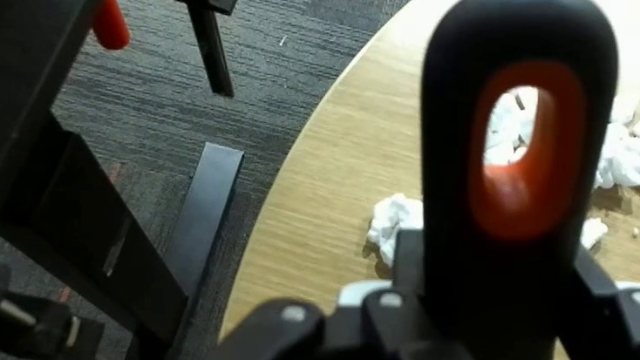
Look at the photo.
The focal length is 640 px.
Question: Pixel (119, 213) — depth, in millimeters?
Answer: 634 millimeters

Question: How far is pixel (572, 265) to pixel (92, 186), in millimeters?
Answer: 491 millimeters

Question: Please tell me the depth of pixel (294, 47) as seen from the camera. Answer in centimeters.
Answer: 138.4 centimeters

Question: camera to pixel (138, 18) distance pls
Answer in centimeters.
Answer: 138.7 centimeters

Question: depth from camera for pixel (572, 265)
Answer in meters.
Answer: 0.131 meters

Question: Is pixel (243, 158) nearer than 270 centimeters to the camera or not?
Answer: Yes

